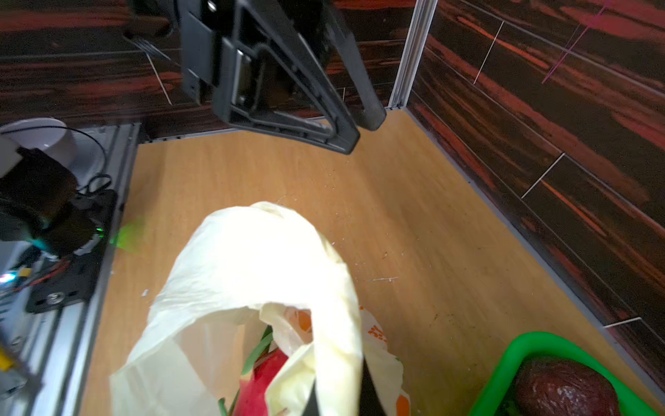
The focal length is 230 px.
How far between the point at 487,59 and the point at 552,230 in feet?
1.11

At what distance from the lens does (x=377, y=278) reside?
39.1cm

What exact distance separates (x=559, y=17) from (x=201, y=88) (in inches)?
20.40

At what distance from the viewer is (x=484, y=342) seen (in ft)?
1.13

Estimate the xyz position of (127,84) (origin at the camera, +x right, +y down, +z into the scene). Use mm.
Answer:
(-464, -247, 509)

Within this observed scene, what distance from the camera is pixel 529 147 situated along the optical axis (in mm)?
438

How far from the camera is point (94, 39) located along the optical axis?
1.451 ft

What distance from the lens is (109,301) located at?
33.6cm

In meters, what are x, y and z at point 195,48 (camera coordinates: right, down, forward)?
(-0.073, -0.075, 0.118)

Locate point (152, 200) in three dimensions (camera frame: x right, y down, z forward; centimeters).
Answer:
(-35.8, -0.9, 44.5)

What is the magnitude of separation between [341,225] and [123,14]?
0.55 metres

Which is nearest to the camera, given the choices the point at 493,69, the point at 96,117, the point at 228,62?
the point at 228,62

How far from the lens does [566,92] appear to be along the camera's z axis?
1.207ft

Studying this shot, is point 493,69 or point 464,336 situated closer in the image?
point 464,336

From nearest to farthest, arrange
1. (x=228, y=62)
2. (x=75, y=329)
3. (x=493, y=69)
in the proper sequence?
(x=228, y=62) → (x=75, y=329) → (x=493, y=69)

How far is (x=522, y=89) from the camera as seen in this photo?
1.404 feet

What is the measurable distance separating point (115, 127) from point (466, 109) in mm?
833

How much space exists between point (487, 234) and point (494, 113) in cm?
24.0

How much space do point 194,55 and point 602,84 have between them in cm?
50.1

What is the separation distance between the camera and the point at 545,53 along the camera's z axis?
38.4cm

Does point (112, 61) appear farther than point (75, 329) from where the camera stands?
Yes

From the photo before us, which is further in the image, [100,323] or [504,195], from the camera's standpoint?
[504,195]

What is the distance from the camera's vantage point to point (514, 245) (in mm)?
454
